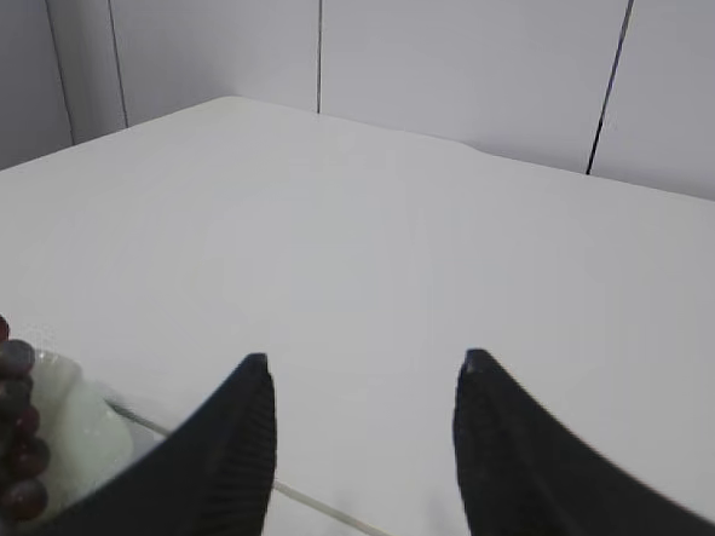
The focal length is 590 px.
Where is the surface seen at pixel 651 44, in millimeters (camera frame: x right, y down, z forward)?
(354, -270, 703)

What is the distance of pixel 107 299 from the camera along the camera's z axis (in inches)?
18.77

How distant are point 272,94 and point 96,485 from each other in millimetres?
820

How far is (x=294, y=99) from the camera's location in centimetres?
97.7

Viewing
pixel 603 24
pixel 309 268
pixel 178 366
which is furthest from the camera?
pixel 603 24

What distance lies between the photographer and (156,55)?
107.3cm

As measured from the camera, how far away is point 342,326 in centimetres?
46.4

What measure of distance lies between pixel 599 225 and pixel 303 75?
53.3 cm

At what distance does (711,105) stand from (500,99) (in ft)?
0.84

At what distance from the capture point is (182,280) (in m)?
0.51

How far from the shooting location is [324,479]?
337mm

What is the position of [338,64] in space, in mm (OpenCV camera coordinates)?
(-30, -315, 911)

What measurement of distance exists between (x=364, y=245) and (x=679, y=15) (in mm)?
466

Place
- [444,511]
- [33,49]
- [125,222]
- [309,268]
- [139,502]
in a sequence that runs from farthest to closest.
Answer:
[33,49]
[125,222]
[309,268]
[444,511]
[139,502]

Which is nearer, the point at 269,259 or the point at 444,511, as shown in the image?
the point at 444,511

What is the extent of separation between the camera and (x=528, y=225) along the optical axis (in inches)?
25.13

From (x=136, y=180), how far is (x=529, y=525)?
68.1cm

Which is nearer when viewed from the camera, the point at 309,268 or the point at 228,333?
the point at 228,333

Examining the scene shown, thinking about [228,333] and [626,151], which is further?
[626,151]

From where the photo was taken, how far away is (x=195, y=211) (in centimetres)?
62.5

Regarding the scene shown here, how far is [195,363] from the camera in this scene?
41.6 centimetres

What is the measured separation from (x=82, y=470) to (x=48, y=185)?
46.6cm

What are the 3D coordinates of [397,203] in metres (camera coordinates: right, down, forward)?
(0.045, -0.073, 0.671)
